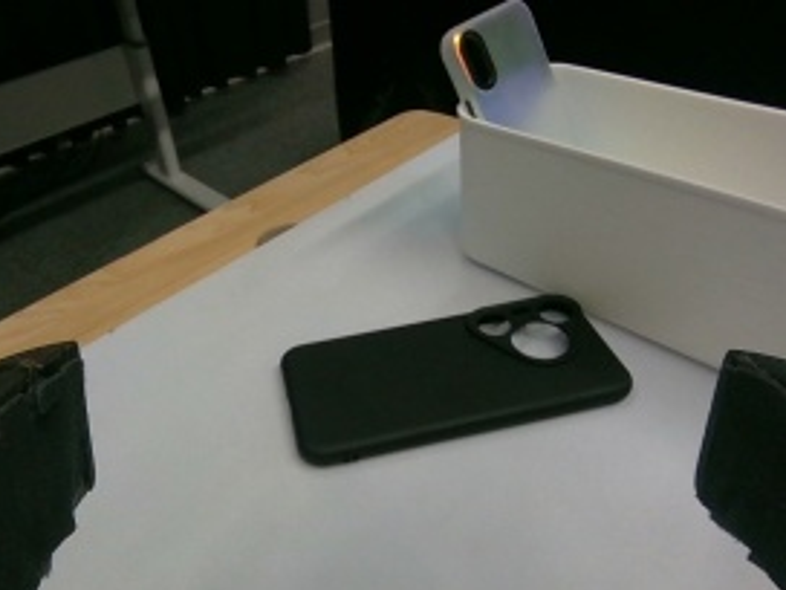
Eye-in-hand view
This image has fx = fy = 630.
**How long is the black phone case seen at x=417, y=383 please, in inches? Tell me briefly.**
Probably 6 inches.

